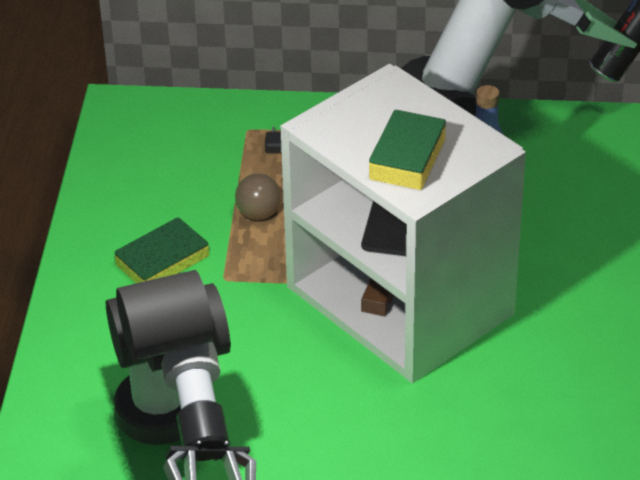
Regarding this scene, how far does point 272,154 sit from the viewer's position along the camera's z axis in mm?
2969

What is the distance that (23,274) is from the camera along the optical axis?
13.648 ft

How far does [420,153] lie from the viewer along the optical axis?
2466 mm

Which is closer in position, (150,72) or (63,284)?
(63,284)

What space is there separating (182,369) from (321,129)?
398 mm

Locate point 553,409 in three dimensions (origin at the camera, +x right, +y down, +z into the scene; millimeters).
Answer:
(304, 220, 2579)

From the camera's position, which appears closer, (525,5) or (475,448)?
(475,448)

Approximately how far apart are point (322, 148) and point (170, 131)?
0.540 m

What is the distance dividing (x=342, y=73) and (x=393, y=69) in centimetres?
64.7

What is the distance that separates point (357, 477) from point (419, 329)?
21.0 cm

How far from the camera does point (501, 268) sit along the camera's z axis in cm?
262.3

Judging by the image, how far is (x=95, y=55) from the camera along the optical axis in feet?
15.480

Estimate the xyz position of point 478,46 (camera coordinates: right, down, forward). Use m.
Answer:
(0.221, -0.270, 2.772)

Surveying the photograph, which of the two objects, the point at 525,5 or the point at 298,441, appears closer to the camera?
the point at 298,441

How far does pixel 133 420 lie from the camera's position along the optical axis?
253.0 centimetres

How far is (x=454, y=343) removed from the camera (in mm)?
2639

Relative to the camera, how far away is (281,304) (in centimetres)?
273.2

